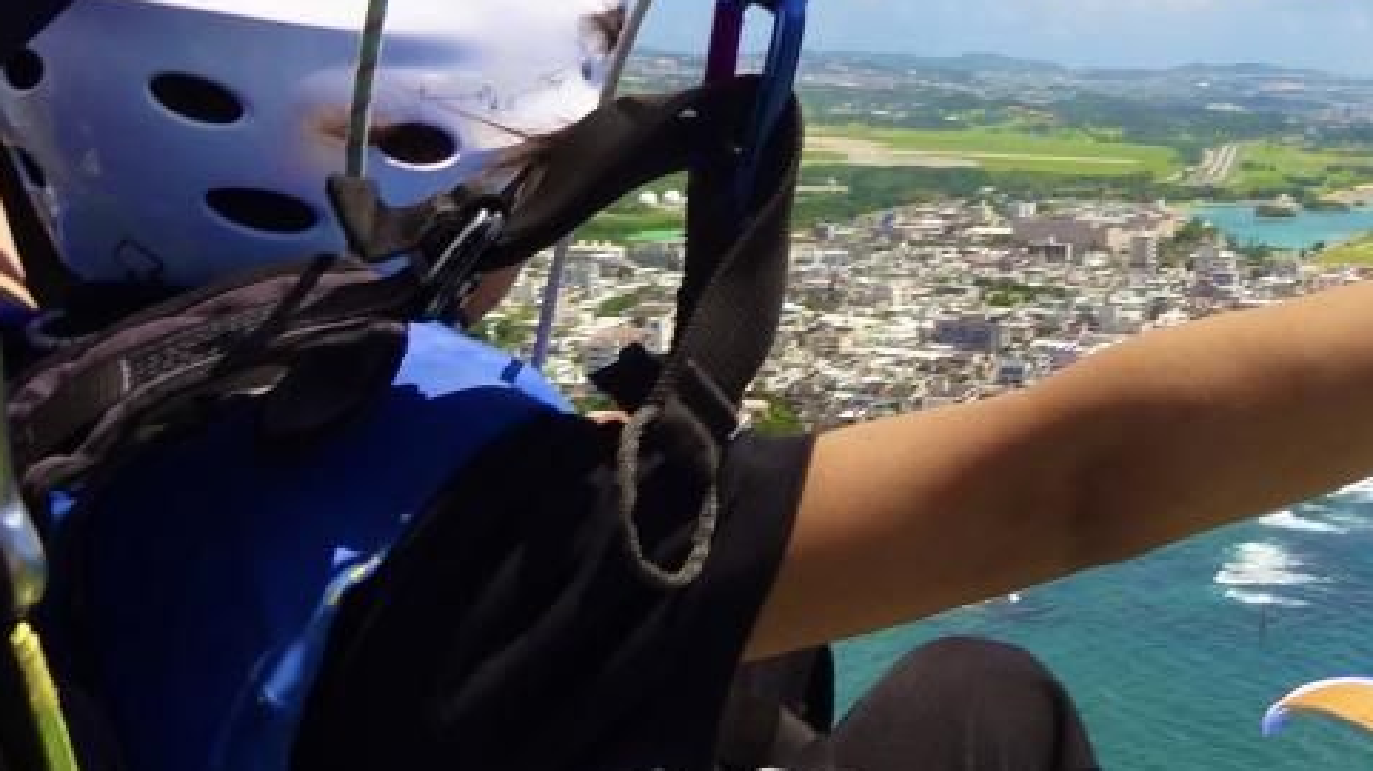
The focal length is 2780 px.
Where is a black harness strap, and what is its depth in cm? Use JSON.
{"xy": [369, 309], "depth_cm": 106.7}
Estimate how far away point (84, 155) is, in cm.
116.4
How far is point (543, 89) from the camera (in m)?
1.219
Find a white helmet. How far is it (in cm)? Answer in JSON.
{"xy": [278, 41], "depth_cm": 114.6}
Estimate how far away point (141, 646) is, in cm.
104.7
